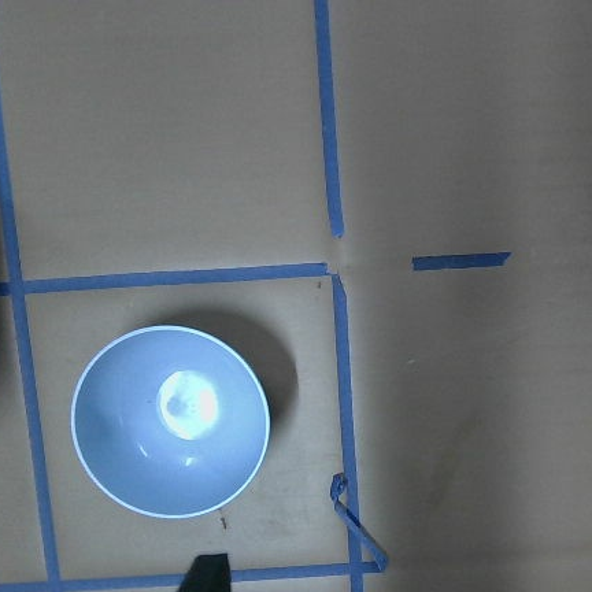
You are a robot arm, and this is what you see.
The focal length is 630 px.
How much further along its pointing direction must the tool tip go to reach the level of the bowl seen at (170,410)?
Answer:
Roughly 321 mm
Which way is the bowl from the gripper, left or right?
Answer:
Left
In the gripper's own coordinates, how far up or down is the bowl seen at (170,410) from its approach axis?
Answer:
37 mm down
